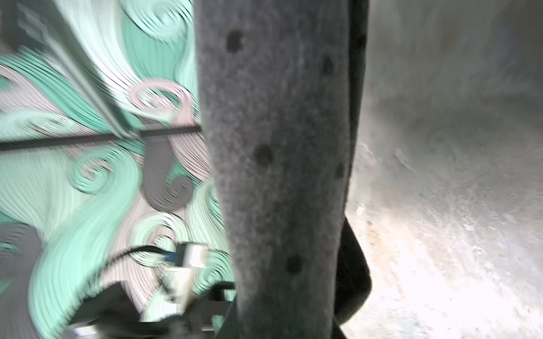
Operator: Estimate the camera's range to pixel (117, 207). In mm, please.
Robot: Roughly 616 millimeters from the viewpoint.
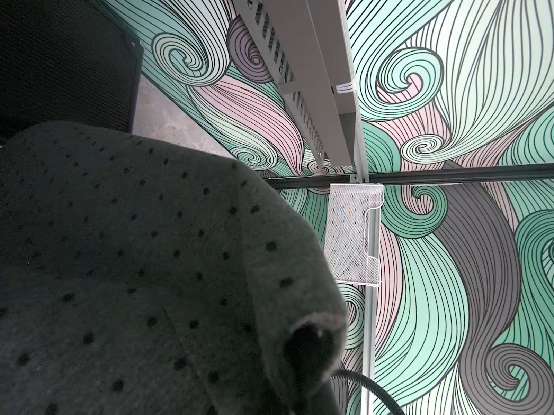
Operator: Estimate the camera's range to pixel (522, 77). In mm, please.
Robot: Roughly 363 millimeters from the viewpoint.
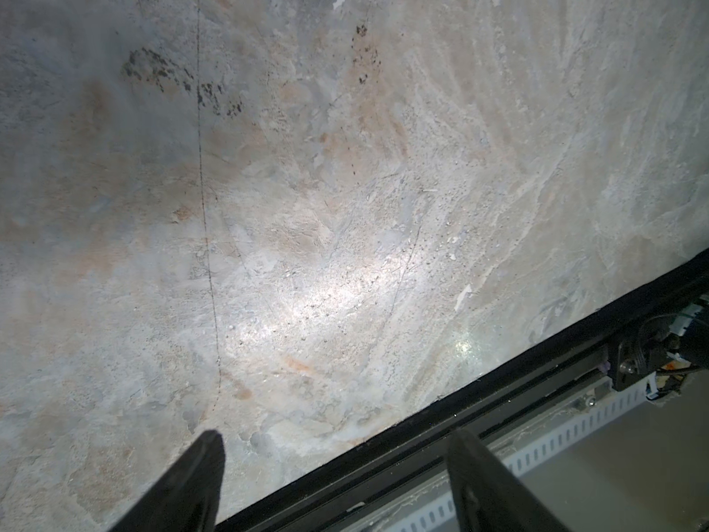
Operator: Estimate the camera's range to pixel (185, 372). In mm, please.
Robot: Roughly 191 millimeters from the viewpoint.
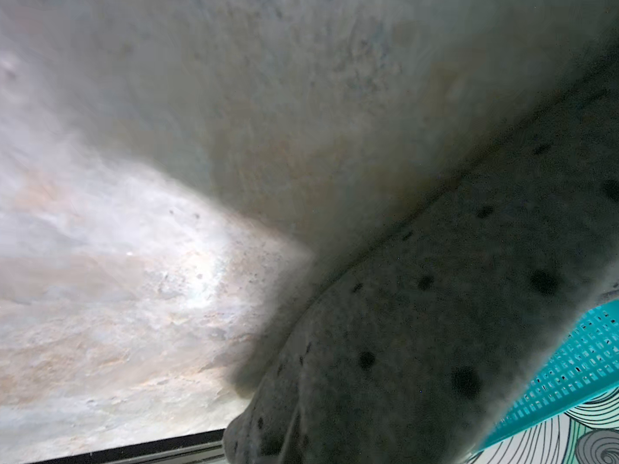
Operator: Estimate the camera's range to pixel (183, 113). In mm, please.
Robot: Roughly 64 millimeters from the viewpoint.
